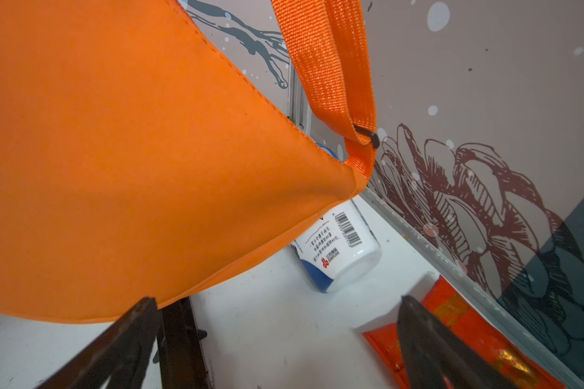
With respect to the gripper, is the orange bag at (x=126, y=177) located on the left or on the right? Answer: That's left.
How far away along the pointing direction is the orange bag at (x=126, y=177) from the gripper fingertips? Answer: Approximately 30 mm.
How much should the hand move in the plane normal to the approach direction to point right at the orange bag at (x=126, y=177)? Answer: You'd move 66 mm to the left and 38 mm up.
